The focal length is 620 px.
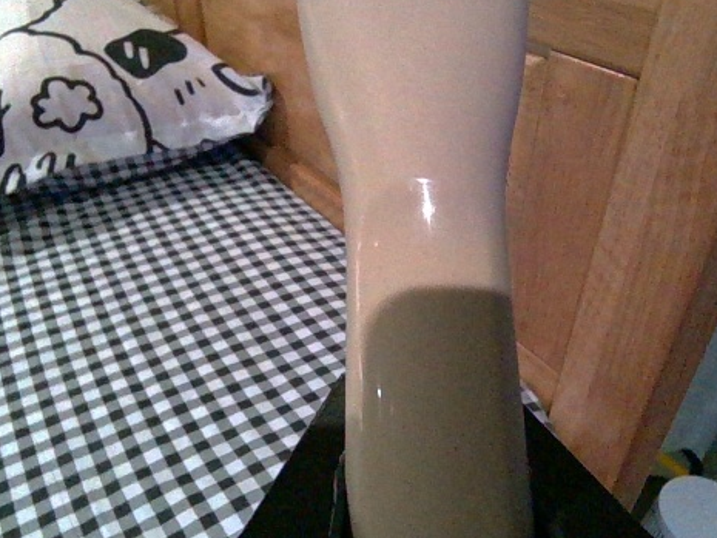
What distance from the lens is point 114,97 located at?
63.9cm

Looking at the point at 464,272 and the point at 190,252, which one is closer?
the point at 464,272

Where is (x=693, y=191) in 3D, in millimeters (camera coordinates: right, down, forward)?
(176, -41, 318)

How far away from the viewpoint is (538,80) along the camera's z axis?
15.11 inches

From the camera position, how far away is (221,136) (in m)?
0.676

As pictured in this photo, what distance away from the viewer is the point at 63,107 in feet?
2.043

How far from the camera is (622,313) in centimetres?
38.1

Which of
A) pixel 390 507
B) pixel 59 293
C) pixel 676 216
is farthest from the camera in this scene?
pixel 59 293

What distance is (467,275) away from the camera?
0.077 m

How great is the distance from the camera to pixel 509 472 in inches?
2.80

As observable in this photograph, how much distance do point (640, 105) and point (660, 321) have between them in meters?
0.127

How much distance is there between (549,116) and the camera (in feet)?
1.260

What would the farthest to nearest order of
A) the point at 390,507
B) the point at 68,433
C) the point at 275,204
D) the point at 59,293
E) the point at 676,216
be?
the point at 275,204 → the point at 59,293 → the point at 68,433 → the point at 676,216 → the point at 390,507

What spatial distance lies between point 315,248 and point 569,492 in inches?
21.59

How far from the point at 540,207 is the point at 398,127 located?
0.349 meters

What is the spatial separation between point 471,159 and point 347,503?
0.048 m

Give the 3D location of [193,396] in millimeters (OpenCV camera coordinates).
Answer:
(-124, 96, 464)

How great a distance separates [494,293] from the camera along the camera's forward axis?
0.253ft

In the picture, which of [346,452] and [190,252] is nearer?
[346,452]

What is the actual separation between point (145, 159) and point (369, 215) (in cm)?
66.1

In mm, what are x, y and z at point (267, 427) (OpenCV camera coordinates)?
(-65, 113, 438)

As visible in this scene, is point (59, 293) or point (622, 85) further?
point (59, 293)

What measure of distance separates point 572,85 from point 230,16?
18.42 inches
